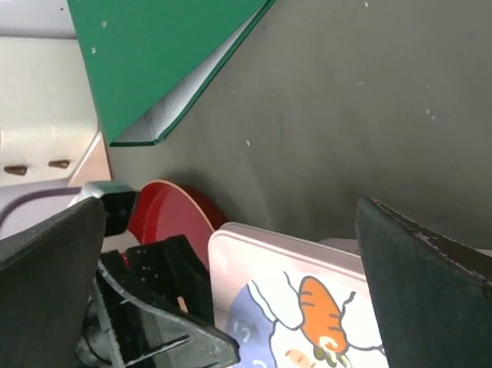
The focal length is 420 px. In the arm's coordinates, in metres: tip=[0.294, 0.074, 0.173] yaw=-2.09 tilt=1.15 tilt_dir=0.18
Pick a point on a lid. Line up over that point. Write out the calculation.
Lid: pixel (291, 296)
Going straight down, the gripper lands at: (458, 170)
Error right in the image ≈ -0.051 m
Error up in the image ≈ -0.074 m
Image right, in the arm's axes = (cos(yaw), sin(yaw)) = (cos(-2.09), sin(-2.09)) = (-0.496, -0.868)
Image up, in the arm's axes = (-sin(yaw), cos(yaw)) = (0.868, -0.496)
Move = error right * image right + error up * image up = -0.051 * (-0.496, -0.868) + (-0.074) * (0.868, -0.496) = (-0.039, 0.081) m
New position = tip + move = (0.294, 0.074) + (-0.039, 0.081) = (0.255, 0.155) m
Length of the move = sqrt((-0.039)^2 + 0.081^2) = 0.090 m
Lined up to begin with (within 0.02 m)? 0.090 >= 0.02, so no
